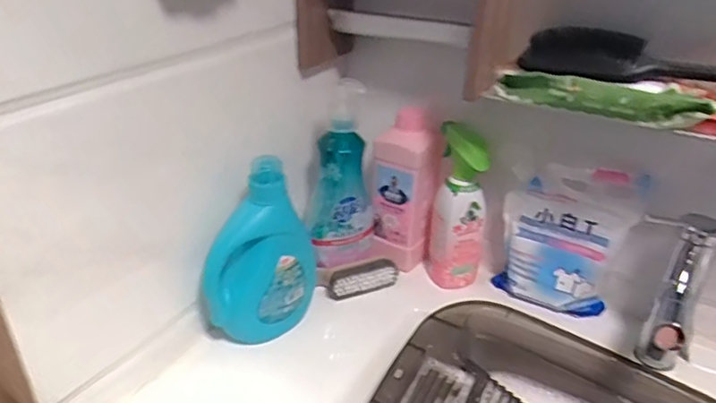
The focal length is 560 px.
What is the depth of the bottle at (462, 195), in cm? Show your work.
Edges: (466, 125), (450, 288)
Real size ≈ 23.3 cm
Size in the image = √((466 - 450)² + (288 - 125)²) = 164 px
Distance = focal length · real size / size in the image = 560 · 23.3 / 164 = 79.6 cm
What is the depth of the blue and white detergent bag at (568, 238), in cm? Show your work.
Edges: (568, 165), (568, 313)
Real size ≈ 19.4 cm
Size in the image = 313 - 165 = 148 px
Distance = focal length · real size / size in the image = 560 · 19.4 / 148 = 73.4 cm
